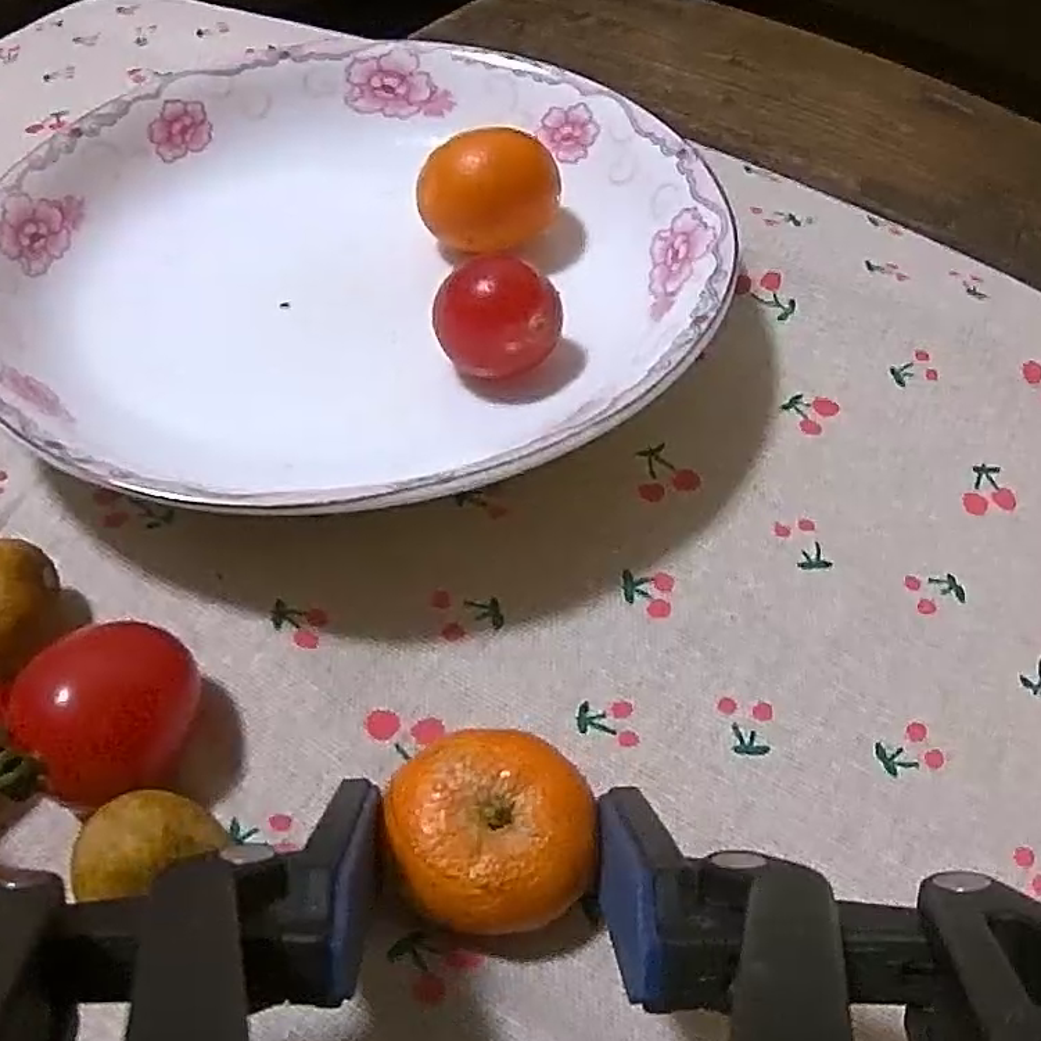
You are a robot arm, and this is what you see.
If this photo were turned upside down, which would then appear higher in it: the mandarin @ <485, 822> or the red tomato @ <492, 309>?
the mandarin

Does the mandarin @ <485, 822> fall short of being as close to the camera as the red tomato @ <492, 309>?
no

